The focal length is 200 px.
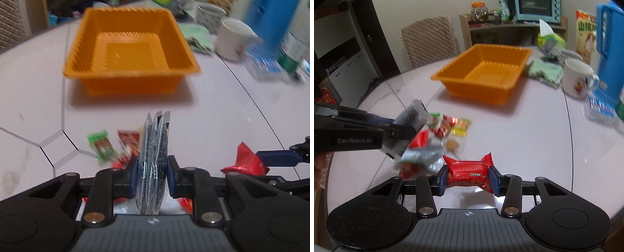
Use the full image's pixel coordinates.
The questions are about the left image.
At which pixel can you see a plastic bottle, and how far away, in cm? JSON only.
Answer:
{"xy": [298, 40], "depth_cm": 34.3}

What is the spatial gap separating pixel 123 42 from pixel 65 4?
1.013 meters

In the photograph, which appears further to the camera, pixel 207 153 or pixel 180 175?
pixel 207 153

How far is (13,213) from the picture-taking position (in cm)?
5.4

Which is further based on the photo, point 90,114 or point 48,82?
point 48,82

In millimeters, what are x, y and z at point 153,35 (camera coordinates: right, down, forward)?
(-5, -233, 481)

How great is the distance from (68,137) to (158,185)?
199mm

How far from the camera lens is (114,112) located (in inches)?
12.76

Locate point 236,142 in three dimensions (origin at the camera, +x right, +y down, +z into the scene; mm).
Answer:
(135, 28, 317)

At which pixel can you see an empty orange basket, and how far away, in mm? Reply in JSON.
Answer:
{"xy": [131, 72], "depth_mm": 286}

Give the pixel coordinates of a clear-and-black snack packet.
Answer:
(154, 146)

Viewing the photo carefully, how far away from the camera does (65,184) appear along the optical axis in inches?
3.34

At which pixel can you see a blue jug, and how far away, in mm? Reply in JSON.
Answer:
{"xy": [278, 3], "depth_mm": 358}

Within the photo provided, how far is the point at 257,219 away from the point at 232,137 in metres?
0.283

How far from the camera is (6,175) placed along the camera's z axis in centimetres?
23.1

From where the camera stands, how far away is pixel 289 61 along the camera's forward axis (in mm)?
393

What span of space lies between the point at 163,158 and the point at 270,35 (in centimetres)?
49.0

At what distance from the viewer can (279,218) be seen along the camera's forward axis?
0.177 ft

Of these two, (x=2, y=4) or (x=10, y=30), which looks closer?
(x=2, y=4)

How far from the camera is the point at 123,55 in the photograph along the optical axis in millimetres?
417

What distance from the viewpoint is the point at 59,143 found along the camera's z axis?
0.277 metres
